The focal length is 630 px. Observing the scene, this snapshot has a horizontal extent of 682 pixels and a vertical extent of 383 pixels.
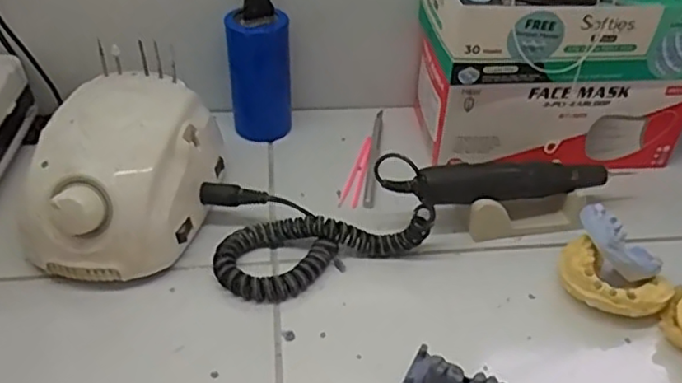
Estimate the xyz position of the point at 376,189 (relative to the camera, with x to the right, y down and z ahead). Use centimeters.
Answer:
(2.7, -0.2, 48.0)

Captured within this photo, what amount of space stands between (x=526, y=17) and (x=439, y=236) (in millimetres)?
160

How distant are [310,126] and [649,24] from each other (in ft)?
0.90

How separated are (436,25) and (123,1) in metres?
0.30

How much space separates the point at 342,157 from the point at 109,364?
0.24 metres

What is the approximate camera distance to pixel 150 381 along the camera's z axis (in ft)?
1.16

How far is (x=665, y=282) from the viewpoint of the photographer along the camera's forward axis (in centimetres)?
39.7

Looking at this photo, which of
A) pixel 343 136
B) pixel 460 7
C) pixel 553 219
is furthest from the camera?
pixel 343 136

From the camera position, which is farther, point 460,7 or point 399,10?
point 399,10

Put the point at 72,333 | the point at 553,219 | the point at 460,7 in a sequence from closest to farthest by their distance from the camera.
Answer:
1. the point at 72,333
2. the point at 460,7
3. the point at 553,219

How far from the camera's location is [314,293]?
0.41 metres

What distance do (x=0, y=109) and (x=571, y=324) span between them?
1.345 ft

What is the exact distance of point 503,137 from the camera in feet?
1.59

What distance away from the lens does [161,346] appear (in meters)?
0.37

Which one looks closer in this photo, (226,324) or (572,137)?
(226,324)

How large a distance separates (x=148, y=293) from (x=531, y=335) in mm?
243

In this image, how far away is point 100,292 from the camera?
40.0cm

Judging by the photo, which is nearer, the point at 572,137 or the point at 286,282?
the point at 286,282

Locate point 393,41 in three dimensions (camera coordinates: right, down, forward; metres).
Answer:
(0.050, -0.143, 0.600)

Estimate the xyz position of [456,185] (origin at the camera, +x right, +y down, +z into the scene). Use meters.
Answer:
(0.080, -0.004, 0.430)

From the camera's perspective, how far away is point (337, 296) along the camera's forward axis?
0.41 m

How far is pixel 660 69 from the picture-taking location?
0.45 m

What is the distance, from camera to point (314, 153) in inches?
20.41
